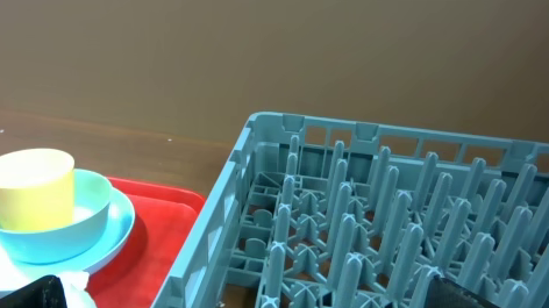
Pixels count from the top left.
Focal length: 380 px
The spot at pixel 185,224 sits 0.418 metres from the camera.
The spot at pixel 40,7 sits 0.606 metres from the camera.
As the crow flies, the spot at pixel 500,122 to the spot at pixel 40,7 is 0.756 metres.
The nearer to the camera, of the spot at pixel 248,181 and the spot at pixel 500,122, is the spot at pixel 248,181.
